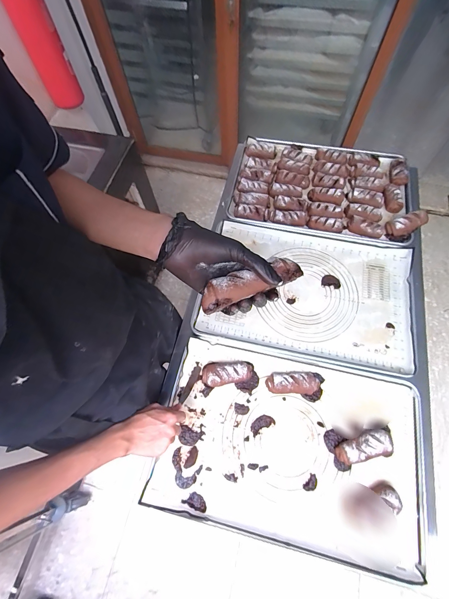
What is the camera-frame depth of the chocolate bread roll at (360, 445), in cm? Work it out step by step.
Opposite edges: (334, 454), (392, 440)
Physical size across the view: about 13.7 cm
Size in the image = sqrt((392 - 334)^2 + (454 - 440)^2) = 60 px
Focal length: about 270 px
Distance from the camera = focal length * physical size / size in the image = 270 * 13.7 / 60 = 61.6 cm
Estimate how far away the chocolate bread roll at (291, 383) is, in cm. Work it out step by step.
Opposite edges: (265, 382), (321, 384)
Physical size across the view: about 14.1 cm
Size in the image = sqrt((321 - 265)^2 + (384 - 382)^2) = 56 px
Distance from the camera = focal length * physical size / size in the image = 270 * 14.1 / 56 = 68.0 cm
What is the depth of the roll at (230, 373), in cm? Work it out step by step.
Opposite edges: (201, 377), (253, 367)
Physical size across the view: about 13.7 cm
Size in the image = sqrt((253 - 201)^2 + (377 - 367)^2) = 53 px
Distance from the camera = focal length * physical size / size in the image = 270 * 13.7 / 53 = 69.8 cm
